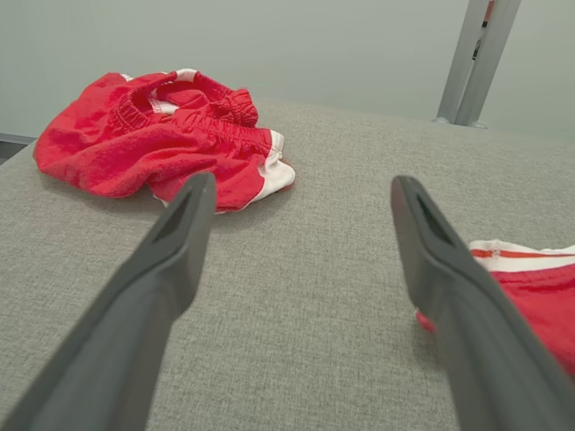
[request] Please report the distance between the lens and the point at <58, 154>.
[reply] 313 mm.
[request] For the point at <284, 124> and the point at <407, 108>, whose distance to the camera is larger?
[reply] The point at <407, 108>.
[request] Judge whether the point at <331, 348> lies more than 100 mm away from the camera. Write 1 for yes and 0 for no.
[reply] 1
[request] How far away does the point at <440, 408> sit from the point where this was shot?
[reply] 206 mm.
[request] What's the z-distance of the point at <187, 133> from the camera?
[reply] 288 mm.
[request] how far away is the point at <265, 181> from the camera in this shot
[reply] 290 mm.
